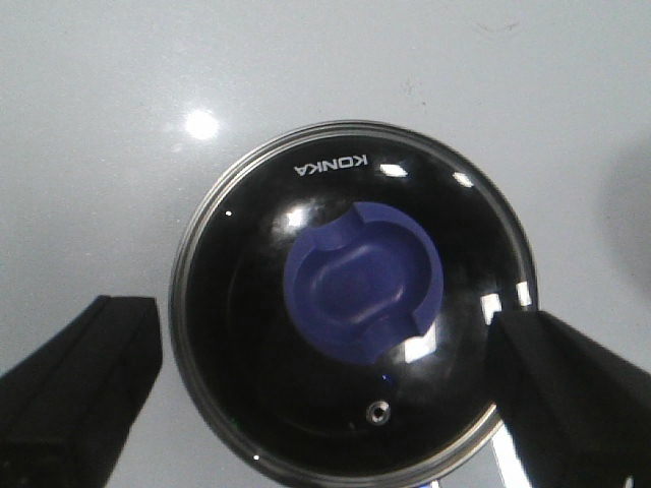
As seen in the photo, which lies farther from the camera: the point at <310, 161> or the point at <68, 329>?
A: the point at <310, 161>
B: the point at <68, 329>
Answer:
A
In this picture, how far from the camera is the point at <289, 143>?
A: 85.7 cm
B: 37.5 cm
C: 56.7 cm
D: 24.8 cm
Answer:
D
depth of the point at <374, 43>
A: 18.5 cm
B: 72.8 cm
C: 144.4 cm
D: 36.7 cm
Answer:
D
Say the depth of the point at <54, 143>.
A: 34.7 cm
B: 55.9 cm
Answer:
A
What distance is the point at <83, 102> from the camera at?
A: 35.5 cm
B: 16.2 cm
Answer:
A
